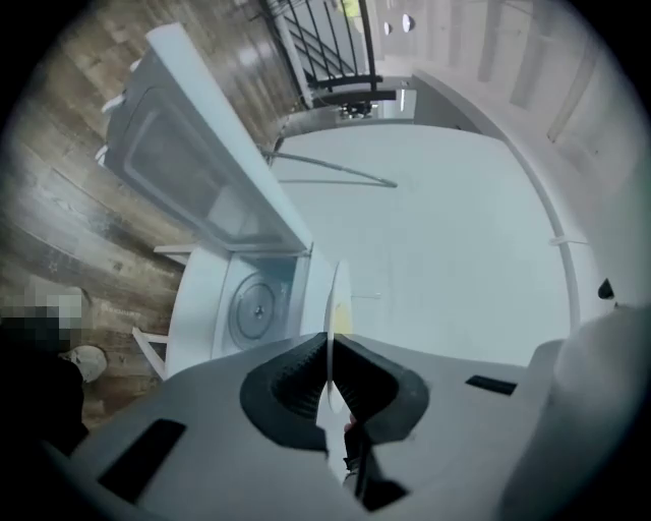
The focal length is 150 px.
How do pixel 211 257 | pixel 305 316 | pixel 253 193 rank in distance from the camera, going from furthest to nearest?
1. pixel 211 257
2. pixel 305 316
3. pixel 253 193

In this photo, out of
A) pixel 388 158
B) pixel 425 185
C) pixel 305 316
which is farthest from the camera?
pixel 388 158

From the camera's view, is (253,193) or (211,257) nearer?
(253,193)

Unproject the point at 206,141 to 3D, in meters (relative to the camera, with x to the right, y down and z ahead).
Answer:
(-0.106, -0.105, 0.094)

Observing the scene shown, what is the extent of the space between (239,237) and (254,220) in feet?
0.331

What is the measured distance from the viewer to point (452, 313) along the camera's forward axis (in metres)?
0.489

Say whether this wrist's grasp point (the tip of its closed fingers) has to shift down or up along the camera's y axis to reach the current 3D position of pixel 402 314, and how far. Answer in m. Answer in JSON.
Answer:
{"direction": "down", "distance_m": 0.155}

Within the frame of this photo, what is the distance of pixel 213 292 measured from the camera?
13.59 inches

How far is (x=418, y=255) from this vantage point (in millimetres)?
596

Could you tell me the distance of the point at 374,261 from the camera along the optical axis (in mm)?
633

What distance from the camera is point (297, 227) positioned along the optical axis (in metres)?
0.239

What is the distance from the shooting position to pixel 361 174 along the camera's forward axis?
73.6cm

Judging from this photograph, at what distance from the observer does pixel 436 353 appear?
45.6cm

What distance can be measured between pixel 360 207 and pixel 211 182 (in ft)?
2.264

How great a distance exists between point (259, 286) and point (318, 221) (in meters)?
0.453

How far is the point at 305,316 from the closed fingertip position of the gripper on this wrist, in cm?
18.8

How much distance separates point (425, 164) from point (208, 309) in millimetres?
1224

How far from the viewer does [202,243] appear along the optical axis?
32.0 cm

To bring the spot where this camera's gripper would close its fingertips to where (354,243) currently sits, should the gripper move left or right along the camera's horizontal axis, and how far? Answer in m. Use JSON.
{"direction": "right", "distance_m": 0.115}

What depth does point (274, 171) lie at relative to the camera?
100.8 centimetres

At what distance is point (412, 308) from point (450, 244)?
0.340m

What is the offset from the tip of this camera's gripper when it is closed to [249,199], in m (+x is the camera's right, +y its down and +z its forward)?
(-0.105, -0.129, 0.063)

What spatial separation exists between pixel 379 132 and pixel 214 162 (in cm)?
130.0

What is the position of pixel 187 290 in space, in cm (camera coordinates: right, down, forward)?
(-31.8, 6.8, 27.7)

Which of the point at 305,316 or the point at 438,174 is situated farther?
the point at 438,174

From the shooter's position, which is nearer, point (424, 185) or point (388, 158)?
point (424, 185)

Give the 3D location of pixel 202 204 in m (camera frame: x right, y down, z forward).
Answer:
(-0.191, -0.087, 0.191)
